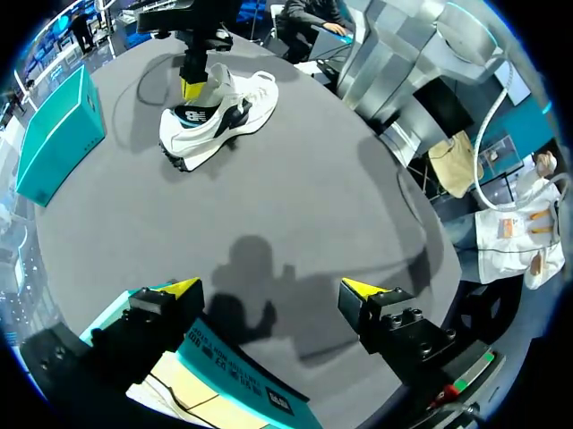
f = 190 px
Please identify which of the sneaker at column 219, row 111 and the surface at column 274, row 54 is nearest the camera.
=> sneaker at column 219, row 111
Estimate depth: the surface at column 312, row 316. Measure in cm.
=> 30.2
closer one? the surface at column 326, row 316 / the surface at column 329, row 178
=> surface at column 326, row 316
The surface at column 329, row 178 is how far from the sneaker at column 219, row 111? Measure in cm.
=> 25.1
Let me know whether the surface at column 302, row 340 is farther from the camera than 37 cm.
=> no
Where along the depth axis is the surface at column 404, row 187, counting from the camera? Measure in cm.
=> 43.4
